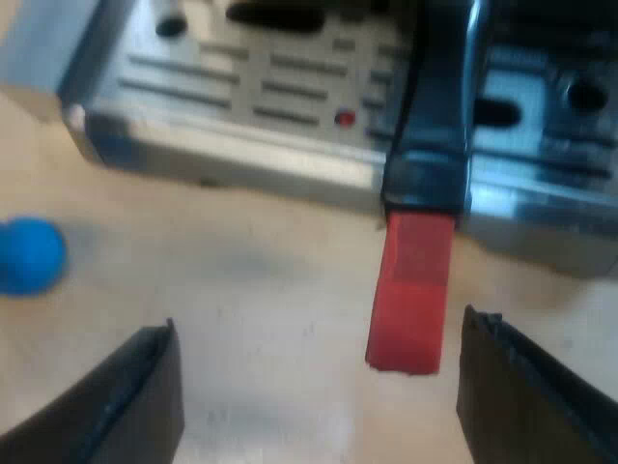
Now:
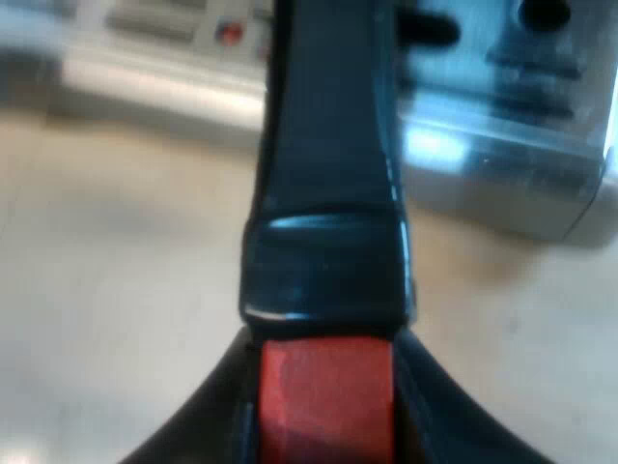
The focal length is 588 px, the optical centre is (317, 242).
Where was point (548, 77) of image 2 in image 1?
[592, 147]
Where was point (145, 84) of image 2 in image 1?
[283, 156]
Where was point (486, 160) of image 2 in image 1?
[544, 210]
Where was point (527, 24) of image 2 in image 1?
[574, 107]
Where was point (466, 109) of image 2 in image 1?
[528, 172]
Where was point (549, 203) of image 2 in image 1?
[595, 242]
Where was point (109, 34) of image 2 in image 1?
[257, 119]
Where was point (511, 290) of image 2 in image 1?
[566, 310]
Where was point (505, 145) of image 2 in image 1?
[559, 199]
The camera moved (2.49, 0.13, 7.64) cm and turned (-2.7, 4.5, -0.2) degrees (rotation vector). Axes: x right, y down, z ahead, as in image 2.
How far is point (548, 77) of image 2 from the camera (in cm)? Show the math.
Match in image 1: (592, 147)
Lens distortion: small
With the camera's turn undone = (592, 147) rotated by (2.7, -4.5, 0.2) degrees = (540, 123)
Disparity in y = 123 - 77 = 46 px
Pixels from centre = 123 - 242 = -119 px
Depth = (focal length * move down - pixels from centre * move ahead) / disparity = (588 * 0.13 - (-119) * 7.64) / 46 = (76.44 - (-909.16)) / 46 = 985.6 / 46 = 21.4 cm
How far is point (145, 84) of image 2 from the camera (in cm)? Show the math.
Match in image 1: (283, 156)
Lens distortion: small
With the camera's turn undone = (283, 156) rotated by (2.7, -4.5, 0.2) degrees = (236, 126)
Disparity in x = 236 - 145 = 91 px
Pixels from centre = 236 - 317 = -81 px
Depth = (focal length * move right - pixels from centre * move ahead) / disparity = (588 * 2.49 - (-81) * 7.64) / 91 = (1464.12 - (-618.84)) / 91 = 2082.96 / 91 = 22.9 cm
